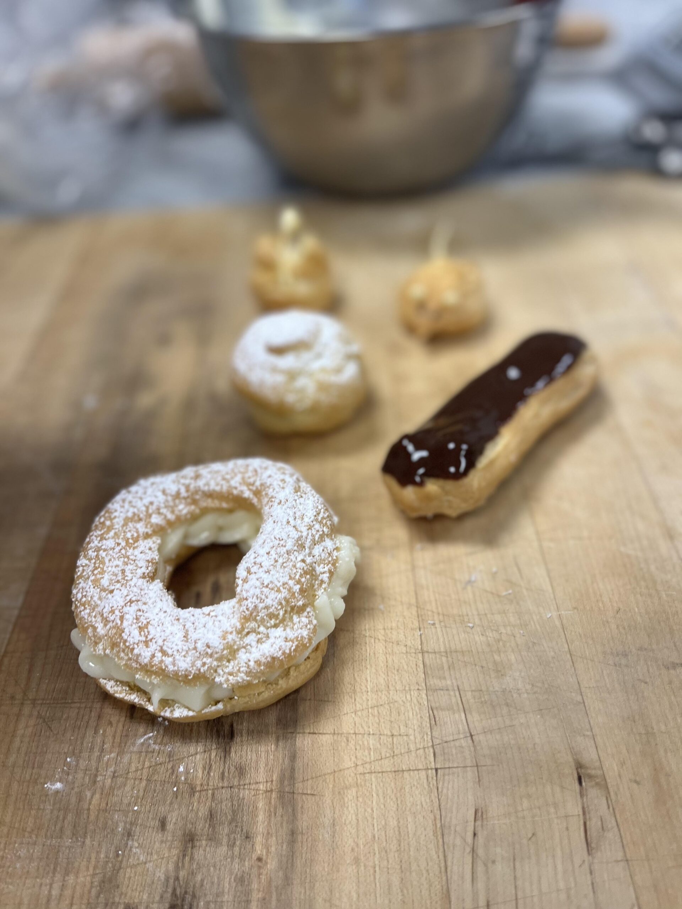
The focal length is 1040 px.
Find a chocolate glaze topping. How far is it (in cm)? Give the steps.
Position in the image: (480, 412)
Opposite edges: (396, 479), (573, 335)
Size in the image = sqrt((573 - 396)^2 + (479 - 335)^2) = 228 px
Real size ≈ 8.7 cm
Depth = focal length * real size / size in the image = 1040 * 8.7 / 228 = 39.7 cm
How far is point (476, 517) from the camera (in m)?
0.388
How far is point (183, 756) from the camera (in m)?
0.326
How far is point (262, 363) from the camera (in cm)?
42.6
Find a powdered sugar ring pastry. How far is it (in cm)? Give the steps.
Position in the image: (227, 630)
Opposite edges: (80, 663), (334, 523)
Size in the image = sqrt((334 - 80)^2 + (663 - 523)^2) = 290 px
Real size ≈ 9.4 cm
Depth = focal length * real size / size in the image = 1040 * 9.4 / 290 = 33.7 cm
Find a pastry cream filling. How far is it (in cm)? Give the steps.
Position in the image: (166, 562)
Opposite edges: (93, 676), (349, 537)
Size in the image = sqrt((349 - 93)^2 + (676 - 537)^2) = 291 px
Real size ≈ 9.8 cm
Depth = focal length * real size / size in the image = 1040 * 9.8 / 291 = 35.0 cm
